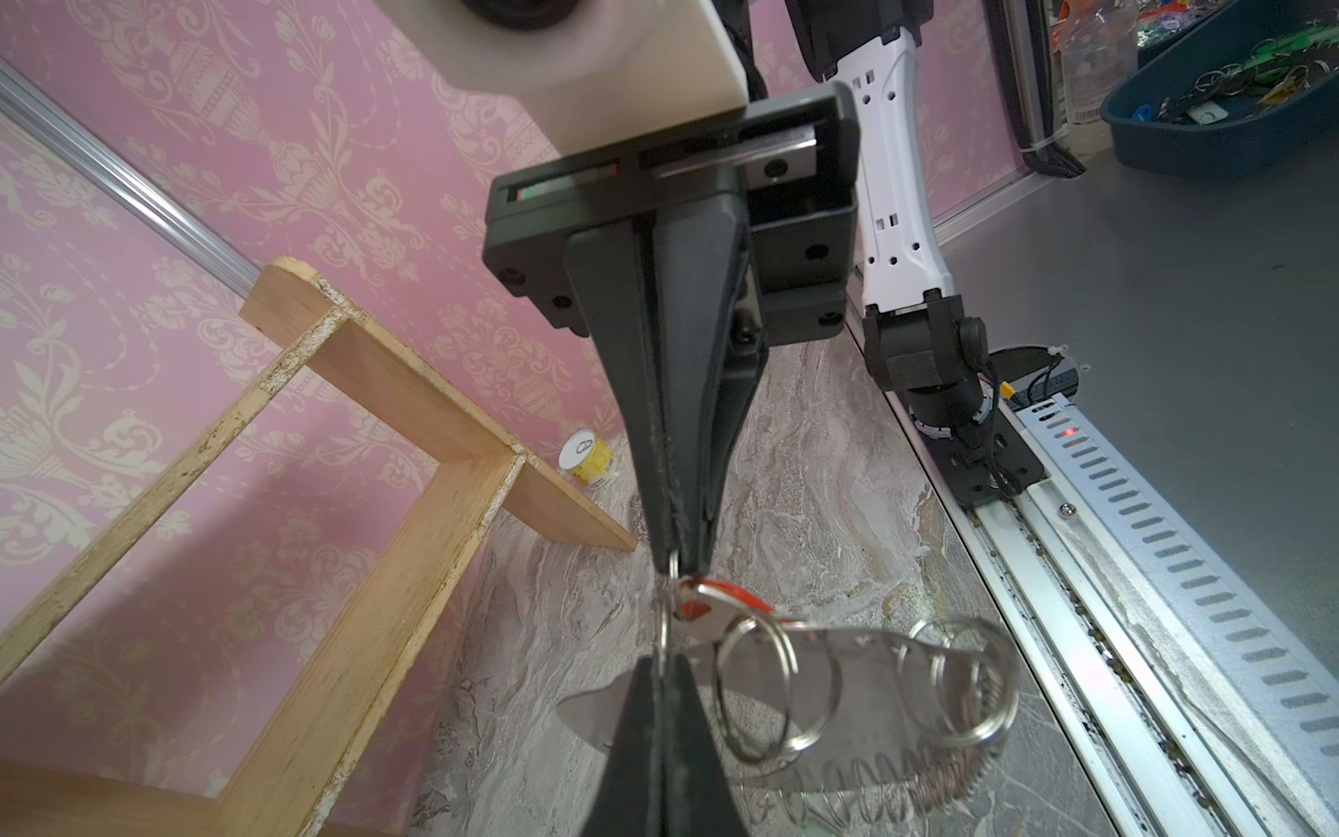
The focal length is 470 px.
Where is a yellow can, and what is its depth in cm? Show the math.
Location: (588, 460)
Endpoints: (567, 441), (609, 479)
Size in the image = sqrt((609 - 567)^2 + (479 - 441)^2) = 57 px
Real size ≈ 9.2 cm
Depth = focal length * real size / size in the image = 470 * 9.2 / 57 = 75.9 cm
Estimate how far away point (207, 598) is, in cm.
54.3
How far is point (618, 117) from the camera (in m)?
0.115
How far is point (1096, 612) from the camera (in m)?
0.327
